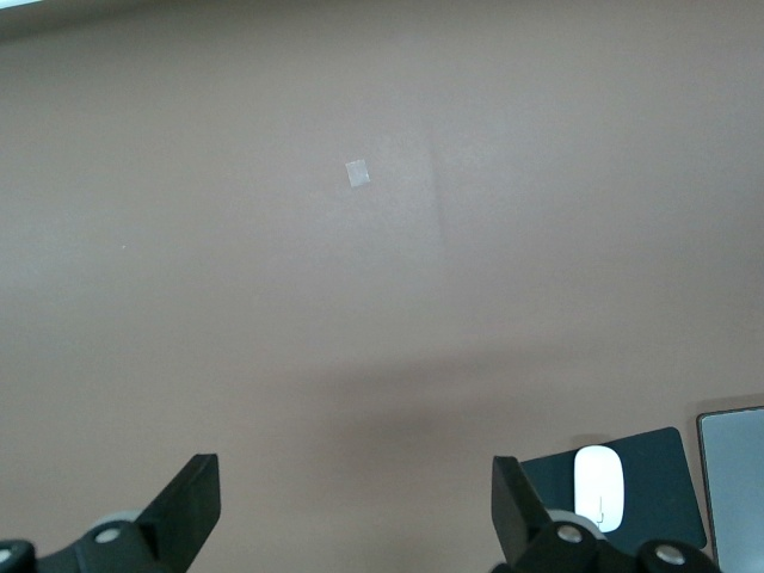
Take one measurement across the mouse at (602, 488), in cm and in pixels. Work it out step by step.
Actual span ≈ 5.7 cm
Endpoints: (574, 488), (623, 488)
Span in the image = 623 - 574 = 49 px
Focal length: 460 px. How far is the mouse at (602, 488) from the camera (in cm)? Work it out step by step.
Distance = focal length × actual span / span in the image = 460 × 5.7 / 49 = 53.5 cm
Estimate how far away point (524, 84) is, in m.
0.548
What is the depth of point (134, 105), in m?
0.591
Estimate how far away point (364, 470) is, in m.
0.605
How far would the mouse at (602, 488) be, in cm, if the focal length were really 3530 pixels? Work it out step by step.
Distance = focal length × actual span / span in the image = 3530 × 5.7 / 49 = 410.6 cm
